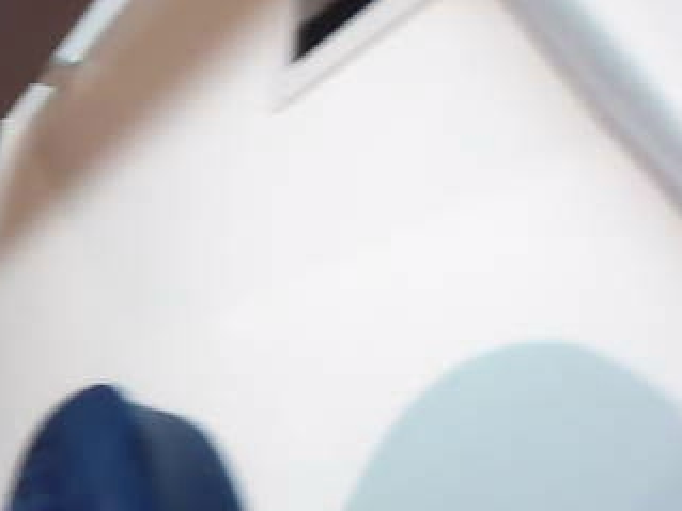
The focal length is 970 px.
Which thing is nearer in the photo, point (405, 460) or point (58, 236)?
point (405, 460)

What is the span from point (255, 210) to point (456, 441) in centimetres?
14.7

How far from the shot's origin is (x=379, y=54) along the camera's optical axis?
0.30 m

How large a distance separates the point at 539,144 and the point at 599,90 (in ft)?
0.08

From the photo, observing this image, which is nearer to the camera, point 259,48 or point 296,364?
point 296,364

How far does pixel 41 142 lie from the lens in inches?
26.49

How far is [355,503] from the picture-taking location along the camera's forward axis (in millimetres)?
257

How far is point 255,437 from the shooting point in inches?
12.24

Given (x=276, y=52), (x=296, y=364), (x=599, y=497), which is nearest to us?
(x=599, y=497)

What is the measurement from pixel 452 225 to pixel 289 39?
14.2 centimetres

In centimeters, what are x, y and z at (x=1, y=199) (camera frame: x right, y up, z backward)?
(-26.7, 4.4, -74.6)

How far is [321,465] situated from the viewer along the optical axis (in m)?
0.28

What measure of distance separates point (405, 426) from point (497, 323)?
0.04 m

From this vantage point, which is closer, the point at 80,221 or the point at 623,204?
the point at 623,204

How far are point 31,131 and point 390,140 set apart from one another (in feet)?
1.64

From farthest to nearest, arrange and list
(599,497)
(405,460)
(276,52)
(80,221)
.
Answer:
(80,221)
(276,52)
(405,460)
(599,497)

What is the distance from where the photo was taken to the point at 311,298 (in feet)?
0.99

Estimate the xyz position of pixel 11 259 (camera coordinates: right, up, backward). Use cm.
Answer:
(-22.8, -0.3, -66.0)

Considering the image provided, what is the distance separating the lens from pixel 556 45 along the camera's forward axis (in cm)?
22.2

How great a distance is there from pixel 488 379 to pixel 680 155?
0.217ft

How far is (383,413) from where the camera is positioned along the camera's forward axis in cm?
25.6

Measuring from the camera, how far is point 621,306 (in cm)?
19.9

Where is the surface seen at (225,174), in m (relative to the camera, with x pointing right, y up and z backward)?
(-0.046, 0.032, -0.383)
